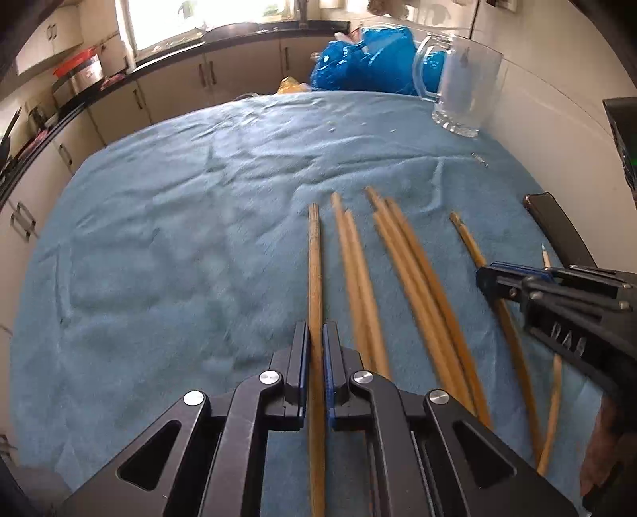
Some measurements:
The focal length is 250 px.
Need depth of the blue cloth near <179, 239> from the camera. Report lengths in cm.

~16.1 cm

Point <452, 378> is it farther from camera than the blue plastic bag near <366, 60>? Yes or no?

no

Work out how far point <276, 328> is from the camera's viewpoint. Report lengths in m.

~0.129 m

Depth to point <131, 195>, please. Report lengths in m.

~0.191 m

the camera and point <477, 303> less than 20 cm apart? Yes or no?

yes

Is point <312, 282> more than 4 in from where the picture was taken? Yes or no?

yes

